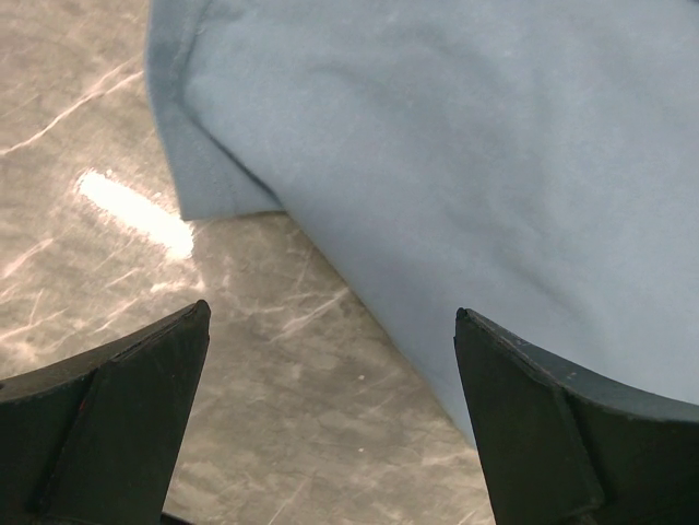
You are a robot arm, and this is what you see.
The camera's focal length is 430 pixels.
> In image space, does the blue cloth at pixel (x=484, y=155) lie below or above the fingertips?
above
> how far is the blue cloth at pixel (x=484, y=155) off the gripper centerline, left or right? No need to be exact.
right 71 mm
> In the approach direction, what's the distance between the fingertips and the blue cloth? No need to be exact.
93 mm
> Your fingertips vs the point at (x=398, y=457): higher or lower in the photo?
higher
